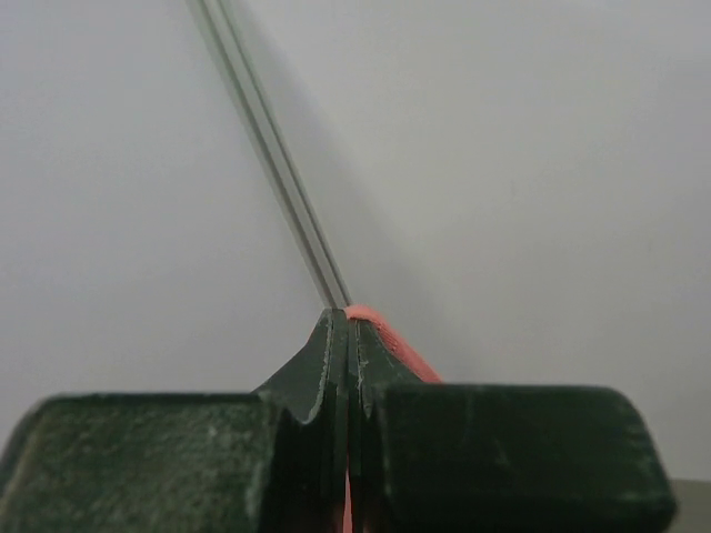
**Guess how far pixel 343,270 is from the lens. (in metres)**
It's roughly 0.624 metres from the lens.

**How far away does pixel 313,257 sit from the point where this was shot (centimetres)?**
59.8 centimetres or so.

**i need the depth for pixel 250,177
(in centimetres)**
Approximately 54.0 centimetres.

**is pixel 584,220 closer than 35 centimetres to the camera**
No.

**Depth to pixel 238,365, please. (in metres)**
0.509 metres or so.

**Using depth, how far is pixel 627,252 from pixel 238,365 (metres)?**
Close to 0.456 metres.

